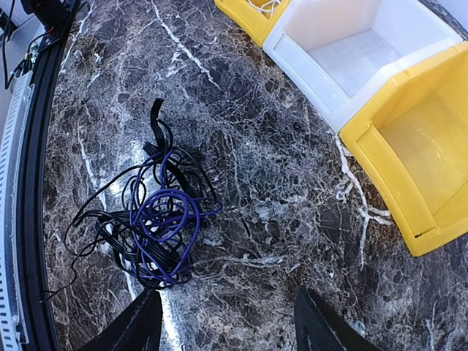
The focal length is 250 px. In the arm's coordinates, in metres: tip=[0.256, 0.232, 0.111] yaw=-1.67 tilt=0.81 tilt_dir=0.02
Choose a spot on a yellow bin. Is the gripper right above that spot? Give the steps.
Yellow bin: pixel (406, 137)
Spot straight below the gripper: (244, 285)
Gap right in the picture ≈ 0.168 m
Gap up in the picture ≈ 0.122 m
Picture right, in the arm's axes = (cos(yaw), sin(yaw)) = (cos(-1.67), sin(-1.67)) = (-0.099, -0.995)
Picture up, in the arm's axes = (-sin(yaw), cos(yaw)) = (0.995, -0.099)
Move = gap right × picture right + gap up × picture up = 0.168 × (-0.099, -0.995) + 0.122 × (0.995, -0.099) = (0.105, -0.179) m
New position = tip + move = (0.256, 0.232) + (0.105, -0.179) = (0.361, 0.053) m
Length of the move = √(0.105² + (-0.179)²) = 0.208 m
Lined up (within 0.02 m)? 0.208 ≥ 0.02, so no
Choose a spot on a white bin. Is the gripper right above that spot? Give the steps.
White bin: pixel (340, 49)
Spot straight below the gripper: (244, 285)
Gap right in the picture ≈ 0.124 m
Gap up in the picture ≈ 0.242 m
Picture right, in the arm's axes = (cos(yaw), sin(yaw)) = (cos(-1.67), sin(-1.67)) = (-0.099, -0.995)
Picture up, in the arm's axes = (-sin(yaw), cos(yaw)) = (0.995, -0.099)
Move = gap right × picture right + gap up × picture up = 0.124 × (-0.099, -0.995) + 0.242 × (0.995, -0.099) = (0.229, -0.147) m
New position = tip + move = (0.256, 0.232) + (0.229, -0.147) = (0.485, 0.085) m
Length of the move = √(0.229² + (-0.147)²) = 0.272 m
Lined up (within 0.02 m)? 0.272 ≥ 0.02, so no
